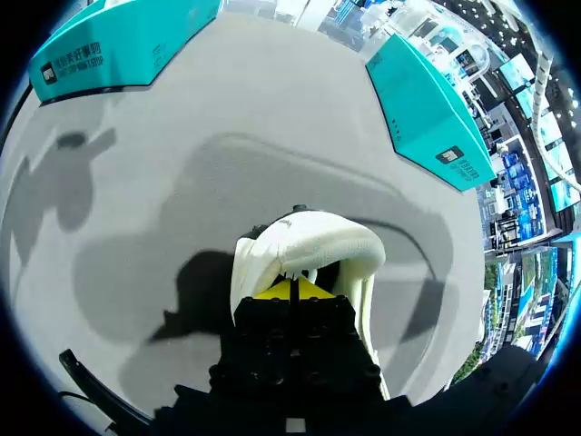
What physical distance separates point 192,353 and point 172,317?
0.040 meters

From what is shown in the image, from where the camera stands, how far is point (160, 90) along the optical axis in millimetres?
172

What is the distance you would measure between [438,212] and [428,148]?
0.139 meters

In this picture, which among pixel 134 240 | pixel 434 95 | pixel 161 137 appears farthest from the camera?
pixel 434 95

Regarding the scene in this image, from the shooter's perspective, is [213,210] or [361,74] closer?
[213,210]

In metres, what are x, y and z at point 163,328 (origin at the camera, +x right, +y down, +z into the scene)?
(-0.119, 0.108, 0.120)

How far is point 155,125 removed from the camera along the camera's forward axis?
0.163 meters

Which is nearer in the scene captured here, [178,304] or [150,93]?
[178,304]

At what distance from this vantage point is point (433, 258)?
0.280 meters

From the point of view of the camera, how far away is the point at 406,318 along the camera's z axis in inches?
8.75

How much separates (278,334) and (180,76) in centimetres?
30.9

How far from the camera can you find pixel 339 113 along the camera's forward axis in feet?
0.896

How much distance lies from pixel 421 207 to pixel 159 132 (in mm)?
414

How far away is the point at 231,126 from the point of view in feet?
0.650

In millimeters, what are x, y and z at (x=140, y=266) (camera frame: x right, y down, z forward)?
(-141, 52, 128)

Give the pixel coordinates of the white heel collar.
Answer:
(310, 243)

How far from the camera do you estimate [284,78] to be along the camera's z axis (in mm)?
253

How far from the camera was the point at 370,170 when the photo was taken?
26.2cm
